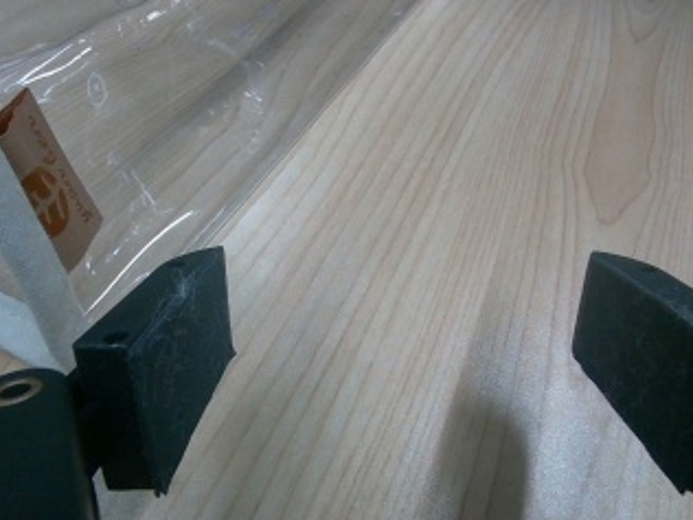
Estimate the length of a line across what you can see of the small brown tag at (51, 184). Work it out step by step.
True span ~ 3.0 cm
Edges: (8, 105), (86, 247)
Span in the image = sqrt((86 - 8)**2 + (247 - 105)**2) = 162 px
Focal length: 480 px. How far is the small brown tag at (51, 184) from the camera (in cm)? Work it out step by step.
Depth = focal length * true span / span in the image = 480 * 3.0 / 162 = 8.9 cm
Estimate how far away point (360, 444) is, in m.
0.106
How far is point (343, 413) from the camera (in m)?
0.110
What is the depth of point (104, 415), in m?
0.063
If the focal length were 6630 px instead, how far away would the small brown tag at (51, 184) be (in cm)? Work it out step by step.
Depth = focal length * true span / span in the image = 6630 * 3.0 / 162 = 122.8 cm
